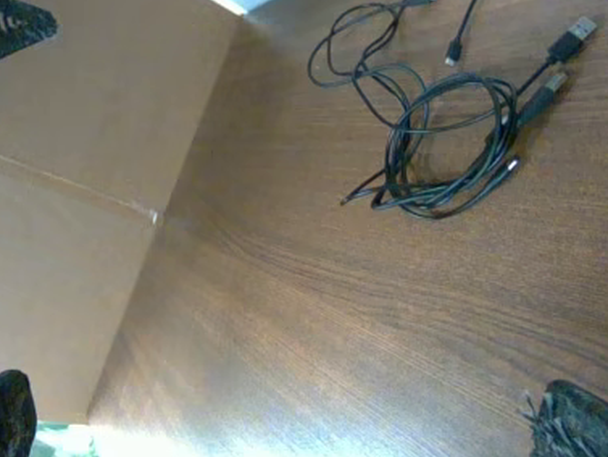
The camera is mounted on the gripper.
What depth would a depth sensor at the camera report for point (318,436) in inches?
17.2
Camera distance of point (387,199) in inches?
18.3
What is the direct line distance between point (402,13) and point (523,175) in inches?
10.7
